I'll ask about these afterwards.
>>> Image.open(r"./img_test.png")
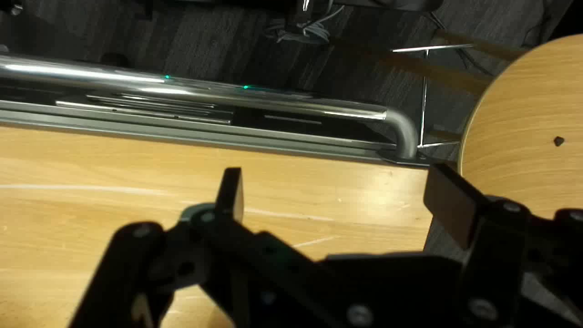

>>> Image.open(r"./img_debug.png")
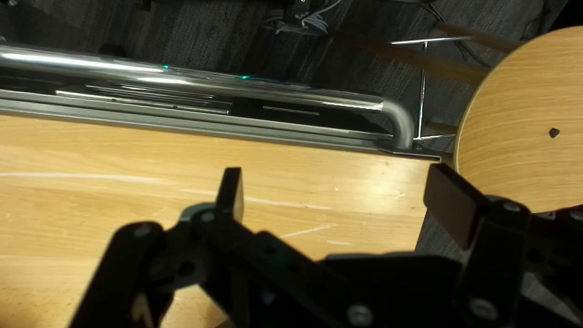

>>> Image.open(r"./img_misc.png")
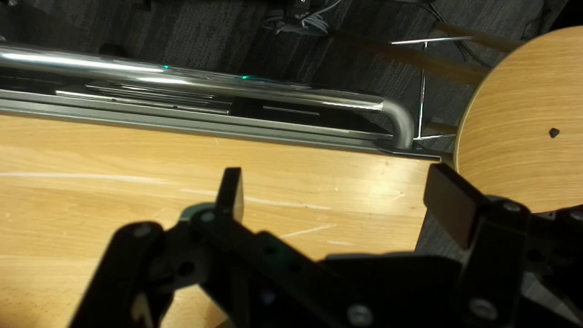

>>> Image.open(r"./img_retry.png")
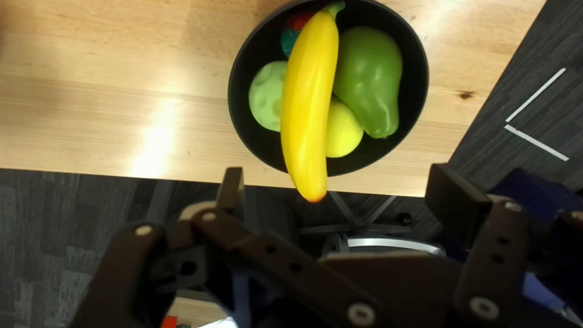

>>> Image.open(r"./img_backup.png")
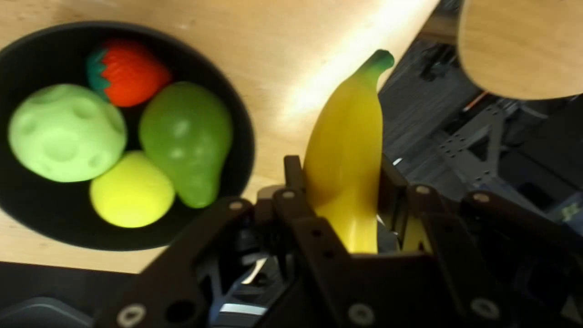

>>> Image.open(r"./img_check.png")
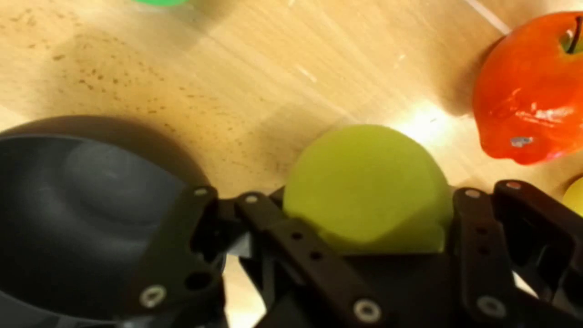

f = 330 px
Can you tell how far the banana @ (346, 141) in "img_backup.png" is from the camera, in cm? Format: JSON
{"estimate_cm": 14.6}

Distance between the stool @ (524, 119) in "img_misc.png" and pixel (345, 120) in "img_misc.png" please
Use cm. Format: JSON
{"estimate_cm": 31.5}

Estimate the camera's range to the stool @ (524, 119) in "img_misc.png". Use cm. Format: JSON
{"estimate_cm": 51.6}

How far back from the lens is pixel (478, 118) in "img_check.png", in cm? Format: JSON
{"estimate_cm": 20.4}

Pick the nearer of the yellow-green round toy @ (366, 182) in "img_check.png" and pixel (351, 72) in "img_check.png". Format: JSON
{"estimate": "yellow-green round toy @ (366, 182) in \"img_check.png\""}

